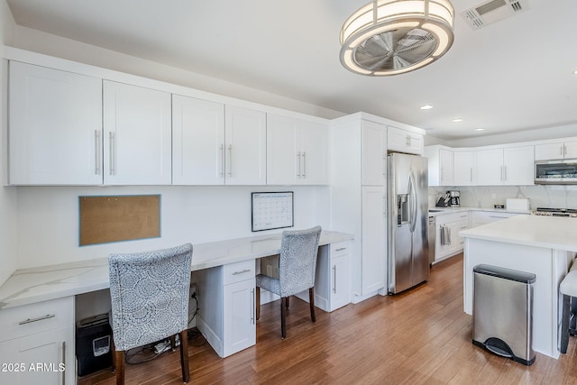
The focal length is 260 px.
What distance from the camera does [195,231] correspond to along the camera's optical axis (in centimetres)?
267

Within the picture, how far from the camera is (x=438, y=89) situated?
3121 millimetres

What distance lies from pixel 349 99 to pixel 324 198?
1340mm

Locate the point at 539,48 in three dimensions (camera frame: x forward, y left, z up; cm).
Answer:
(220, -209, 120)

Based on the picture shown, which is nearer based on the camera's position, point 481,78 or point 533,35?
point 533,35

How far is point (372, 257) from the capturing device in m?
3.23

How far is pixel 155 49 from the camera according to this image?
88.0 inches

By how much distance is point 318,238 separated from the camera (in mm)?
2570

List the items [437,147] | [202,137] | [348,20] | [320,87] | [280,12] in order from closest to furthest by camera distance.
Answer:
[348,20] < [280,12] < [202,137] < [320,87] < [437,147]

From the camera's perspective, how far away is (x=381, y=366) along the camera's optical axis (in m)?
2.05

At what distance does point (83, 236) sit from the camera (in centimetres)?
212

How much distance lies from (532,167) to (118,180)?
6.59 m

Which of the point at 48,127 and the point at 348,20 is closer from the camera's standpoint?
the point at 348,20

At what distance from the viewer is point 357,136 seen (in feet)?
10.2

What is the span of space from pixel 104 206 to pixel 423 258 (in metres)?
3.83

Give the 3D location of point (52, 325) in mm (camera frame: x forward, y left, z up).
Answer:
(1547, 1378, -780)

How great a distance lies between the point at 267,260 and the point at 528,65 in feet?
10.6

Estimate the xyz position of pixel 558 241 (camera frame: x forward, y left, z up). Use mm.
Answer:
(2074, -2117, -382)

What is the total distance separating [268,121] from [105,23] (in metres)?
1.51

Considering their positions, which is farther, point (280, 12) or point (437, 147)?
point (437, 147)

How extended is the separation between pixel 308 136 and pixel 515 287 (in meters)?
2.37

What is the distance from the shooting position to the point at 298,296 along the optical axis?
133 inches

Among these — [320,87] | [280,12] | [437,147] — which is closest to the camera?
[280,12]
